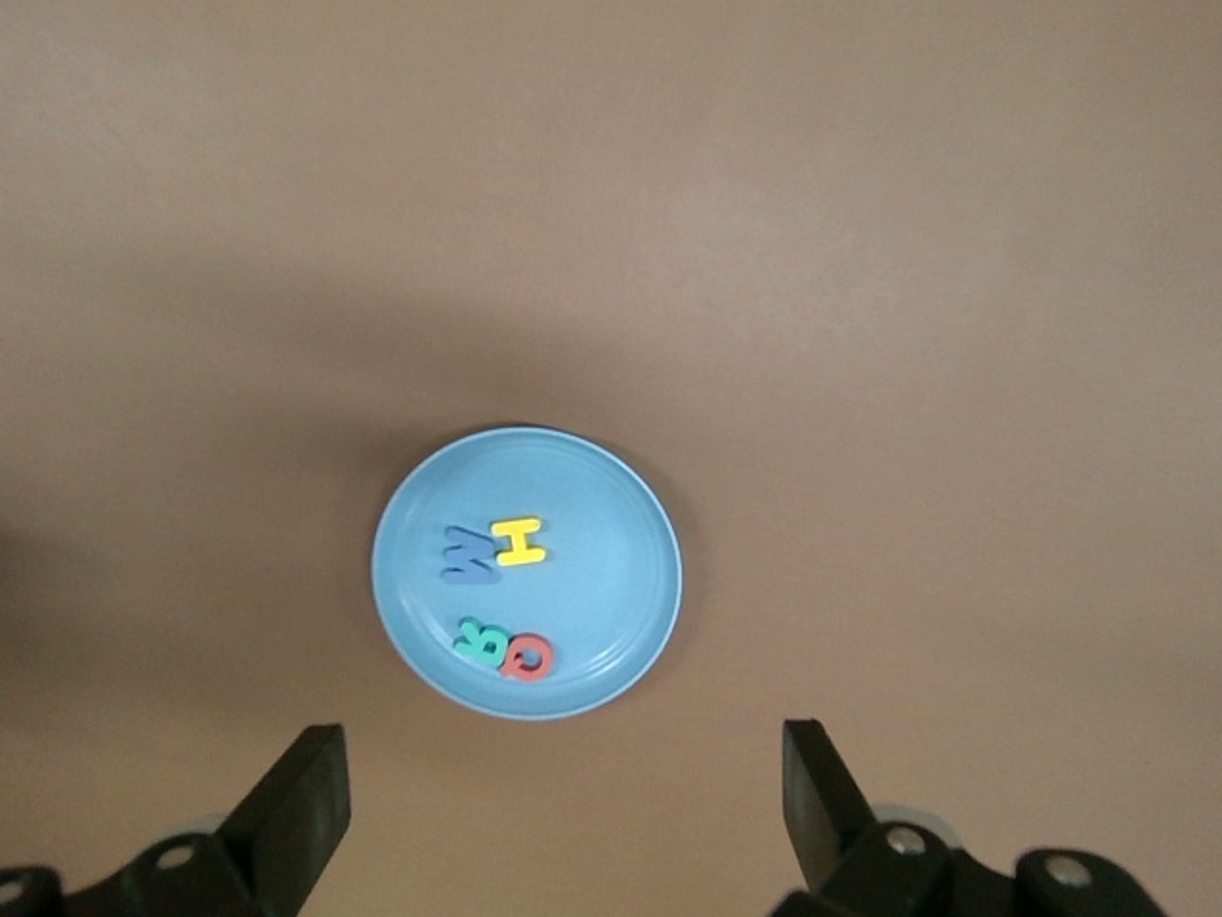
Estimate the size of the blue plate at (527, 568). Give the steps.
Real size: about 19.7 cm
Opposite edges: (373, 574), (680, 574)
Size in the image = 680 - 373 = 307 px
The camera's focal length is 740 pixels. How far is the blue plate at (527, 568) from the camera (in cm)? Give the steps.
Distance from the camera = focal length * real size / size in the image = 740 * 19.7 / 307 = 47.5 cm
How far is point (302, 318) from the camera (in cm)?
45.9
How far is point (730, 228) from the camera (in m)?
0.44
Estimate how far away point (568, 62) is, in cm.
42.4
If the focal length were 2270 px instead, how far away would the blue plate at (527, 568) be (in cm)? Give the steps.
Distance from the camera = focal length * real size / size in the image = 2270 * 19.7 / 307 = 145.7 cm
